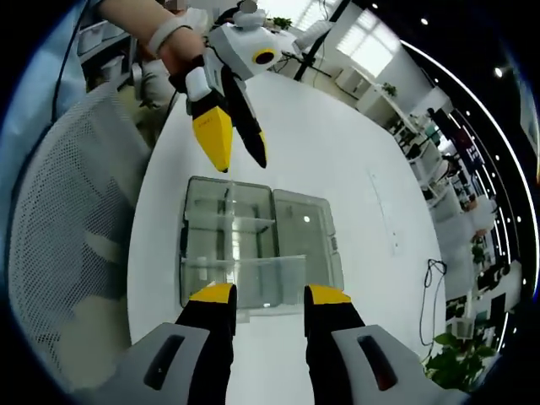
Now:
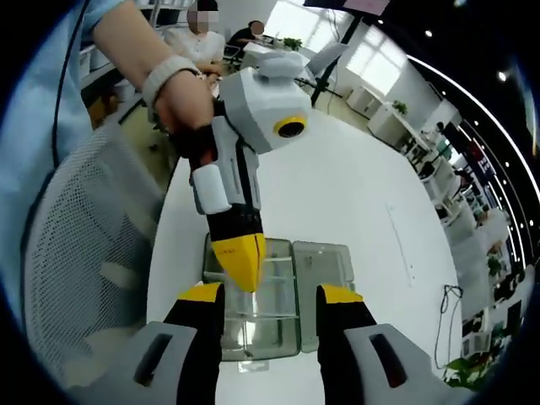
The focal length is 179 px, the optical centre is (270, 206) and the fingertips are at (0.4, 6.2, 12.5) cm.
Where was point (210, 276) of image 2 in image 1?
[191, 217]
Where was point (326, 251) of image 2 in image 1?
[307, 204]
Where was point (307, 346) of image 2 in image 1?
[288, 298]
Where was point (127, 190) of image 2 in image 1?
[116, 149]
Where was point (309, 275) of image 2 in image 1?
[289, 225]
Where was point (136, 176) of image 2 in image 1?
[125, 134]
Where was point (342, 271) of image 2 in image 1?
[324, 225]
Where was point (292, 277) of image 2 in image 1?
[271, 222]
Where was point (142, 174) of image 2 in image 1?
[131, 131]
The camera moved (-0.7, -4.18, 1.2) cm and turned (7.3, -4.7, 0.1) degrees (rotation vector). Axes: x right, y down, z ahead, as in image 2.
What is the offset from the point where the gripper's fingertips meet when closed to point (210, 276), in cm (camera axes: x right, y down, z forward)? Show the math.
Same point in image 1: (191, 217)
Lens distortion: too large to triangulate
Depth by eye: about 18.4 cm
Right of the camera: about -6.8 cm
Down from the camera: about 8.0 cm
From the fingertips = (right, down, depth) - fingertips = (-6.8, 8.0, 18.4) - (0.4, 6.2, 12.5) = (-7.2, 1.8, 5.9) cm
Between the fingers? no
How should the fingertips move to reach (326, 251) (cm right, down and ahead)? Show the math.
Same point in image 1: (307, 204)
Lens distortion: too large to triangulate
Depth by eye: about 27.7 cm
Right of the camera: about 9.3 cm
Down from the camera: about 7.5 cm
From the fingertips = (right, down, depth) - fingertips = (9.3, 7.5, 27.7) - (0.4, 6.2, 12.5) = (8.9, 1.3, 15.2) cm
Between the fingers? no
